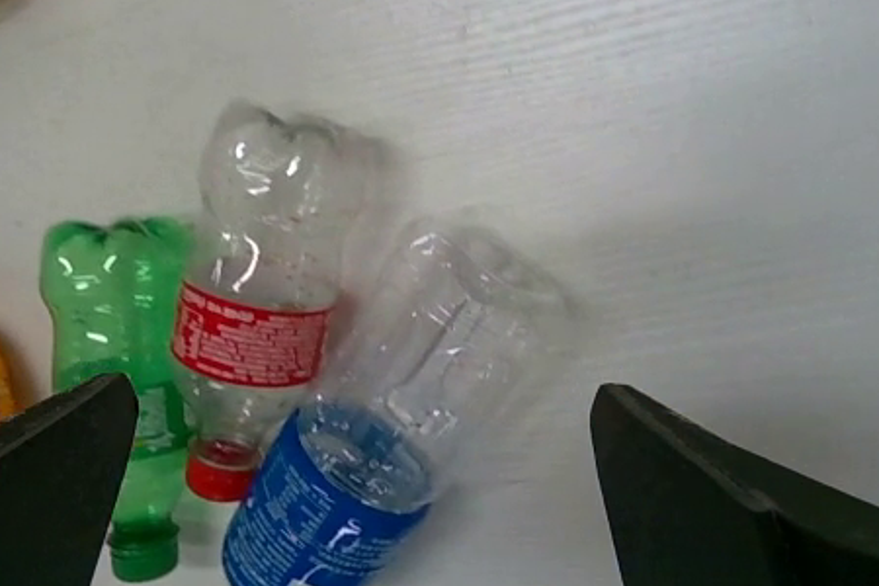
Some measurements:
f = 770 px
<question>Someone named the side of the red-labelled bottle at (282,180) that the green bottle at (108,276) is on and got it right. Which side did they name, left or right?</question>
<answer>left</answer>
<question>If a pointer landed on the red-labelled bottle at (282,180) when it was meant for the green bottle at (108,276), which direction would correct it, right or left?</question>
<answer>left</answer>
